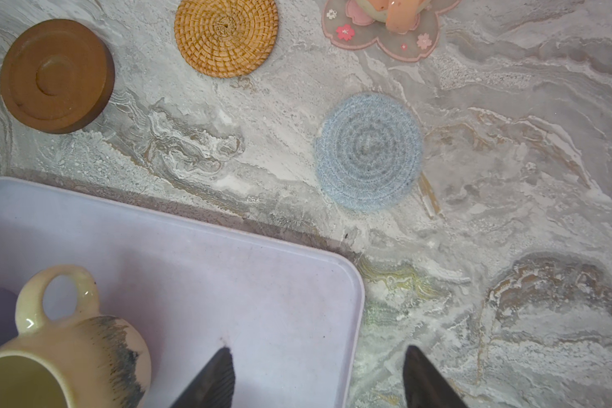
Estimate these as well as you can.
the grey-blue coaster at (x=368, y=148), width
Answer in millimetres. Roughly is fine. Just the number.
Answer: 102
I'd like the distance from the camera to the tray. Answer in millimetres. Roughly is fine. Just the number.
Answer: 262
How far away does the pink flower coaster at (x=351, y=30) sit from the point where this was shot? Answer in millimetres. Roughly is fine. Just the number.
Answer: 286
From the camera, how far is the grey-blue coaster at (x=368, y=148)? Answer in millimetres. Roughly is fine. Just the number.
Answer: 270
